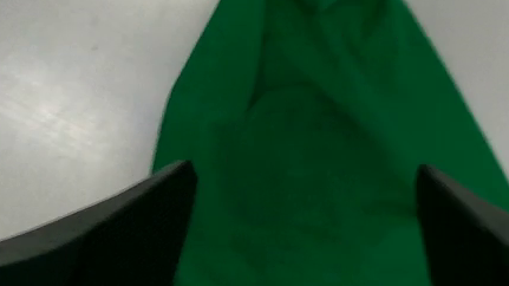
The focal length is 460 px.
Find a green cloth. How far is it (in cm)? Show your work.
Pixel: (313, 97)
Endpoints: (162, 129), (482, 137)
Span in the image = √((482 - 162)² + (137 - 129)²) = 320 px
Physical span ≈ 22.9 cm
Depth = focal length · physical span / span in the image = 460 · 22.9 / 320 = 32.9 cm
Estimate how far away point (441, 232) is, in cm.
11.9
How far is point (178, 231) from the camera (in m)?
0.133
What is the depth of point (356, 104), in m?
0.309
